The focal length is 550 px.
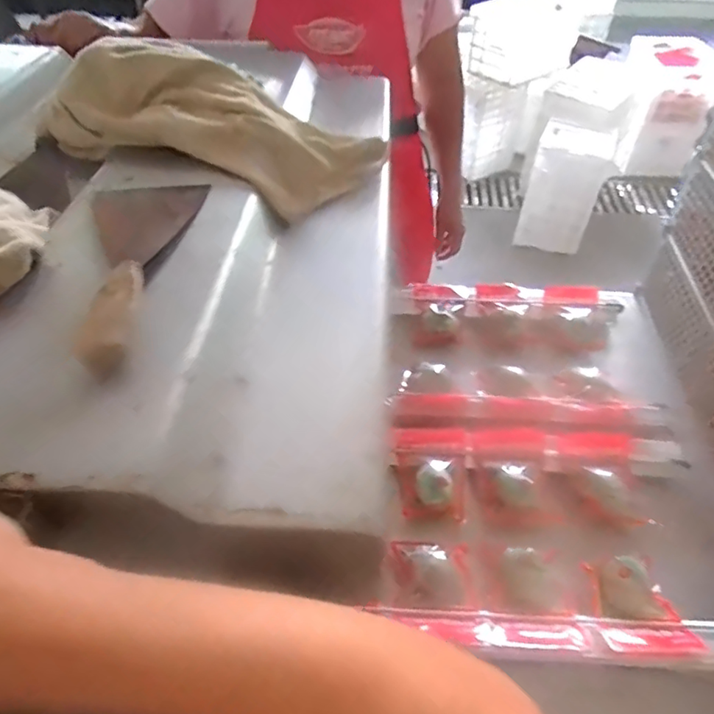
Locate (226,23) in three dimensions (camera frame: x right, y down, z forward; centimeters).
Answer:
(-21.5, -54.8, 90.5)

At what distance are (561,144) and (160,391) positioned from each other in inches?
85.85

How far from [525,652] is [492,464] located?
0.218 m

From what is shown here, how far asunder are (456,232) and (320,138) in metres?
0.701

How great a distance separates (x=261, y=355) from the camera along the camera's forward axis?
0.362m

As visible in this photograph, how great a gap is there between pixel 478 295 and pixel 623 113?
1887 mm

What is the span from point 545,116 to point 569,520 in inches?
87.35

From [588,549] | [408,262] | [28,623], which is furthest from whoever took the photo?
[408,262]

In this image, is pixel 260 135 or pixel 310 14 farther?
pixel 310 14

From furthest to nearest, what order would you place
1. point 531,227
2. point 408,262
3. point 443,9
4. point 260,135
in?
1. point 531,227
2. point 408,262
3. point 443,9
4. point 260,135

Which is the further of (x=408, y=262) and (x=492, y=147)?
(x=492, y=147)

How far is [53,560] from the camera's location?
21.9cm

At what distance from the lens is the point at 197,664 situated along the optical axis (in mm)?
201

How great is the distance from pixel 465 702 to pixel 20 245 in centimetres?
35.4

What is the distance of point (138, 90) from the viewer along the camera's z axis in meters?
0.523

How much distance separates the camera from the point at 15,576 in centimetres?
20.5

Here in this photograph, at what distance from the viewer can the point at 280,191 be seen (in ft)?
1.636

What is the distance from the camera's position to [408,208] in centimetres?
111.1

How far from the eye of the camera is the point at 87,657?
0.191 metres

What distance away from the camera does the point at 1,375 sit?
1.102ft

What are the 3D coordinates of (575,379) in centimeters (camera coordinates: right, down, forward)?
(31.3, 3.2, 78.6)

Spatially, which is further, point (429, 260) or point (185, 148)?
point (429, 260)

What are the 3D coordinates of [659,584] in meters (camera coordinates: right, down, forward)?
(0.326, 0.246, 0.593)
